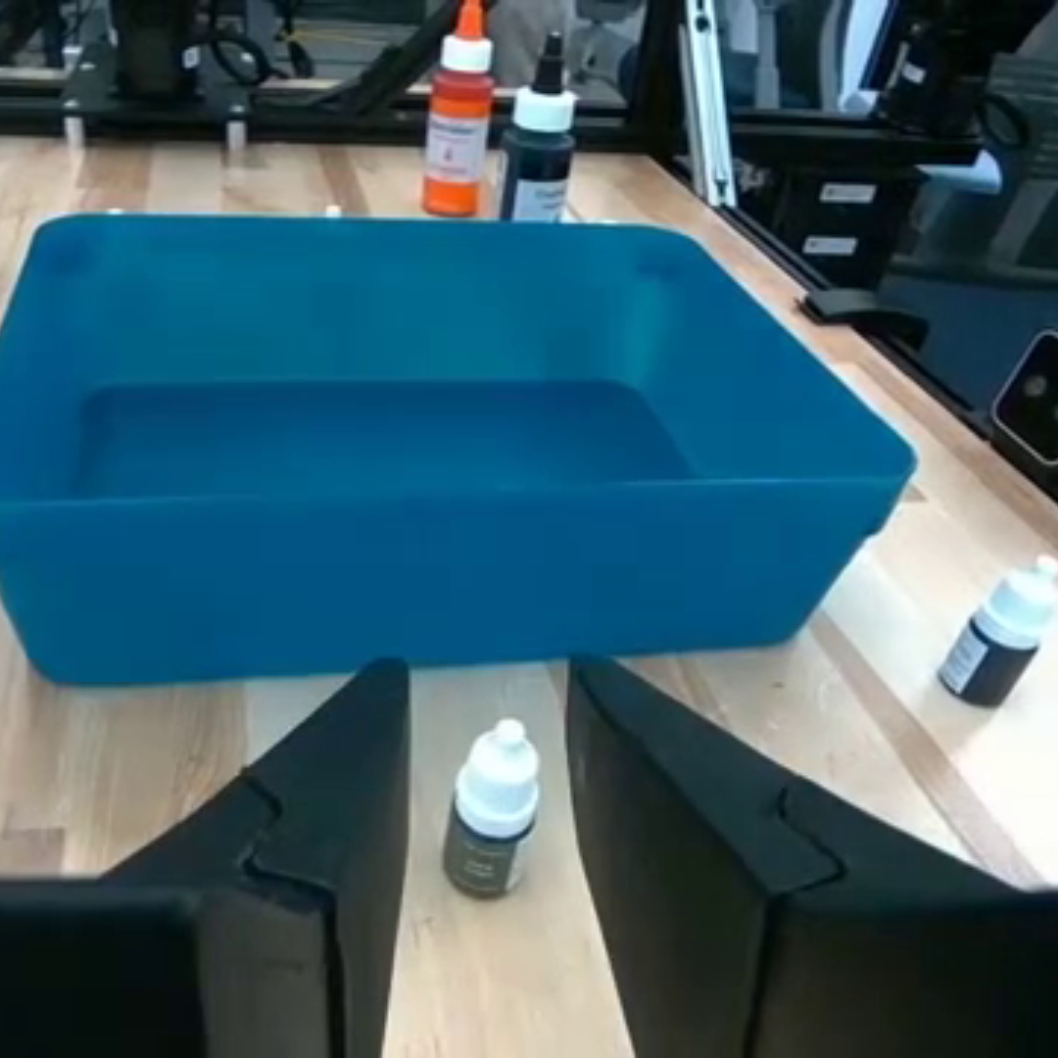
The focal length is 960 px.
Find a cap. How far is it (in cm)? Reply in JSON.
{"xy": [498, 783], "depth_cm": 20.1}
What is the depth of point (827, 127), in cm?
75.4
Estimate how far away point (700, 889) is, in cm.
6.8
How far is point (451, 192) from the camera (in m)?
0.573
